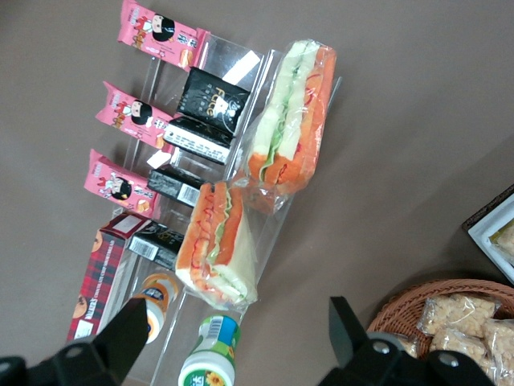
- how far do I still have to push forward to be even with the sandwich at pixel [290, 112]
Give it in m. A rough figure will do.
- Something like 0.10 m.
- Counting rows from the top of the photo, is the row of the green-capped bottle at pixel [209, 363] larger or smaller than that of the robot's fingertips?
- The row number is larger for the green-capped bottle at pixel [209, 363].
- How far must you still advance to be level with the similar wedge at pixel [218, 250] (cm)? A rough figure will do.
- 10 cm along the approach axis.
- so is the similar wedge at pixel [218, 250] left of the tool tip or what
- yes
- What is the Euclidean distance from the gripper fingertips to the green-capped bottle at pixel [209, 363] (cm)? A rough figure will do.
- 19 cm from the fingertips.
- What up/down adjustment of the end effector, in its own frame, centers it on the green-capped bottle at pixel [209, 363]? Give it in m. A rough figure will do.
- You'd move 0.13 m down.
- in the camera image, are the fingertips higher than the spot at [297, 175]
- No.
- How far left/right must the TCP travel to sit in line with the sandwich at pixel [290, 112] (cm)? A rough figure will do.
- 3 cm to the right.
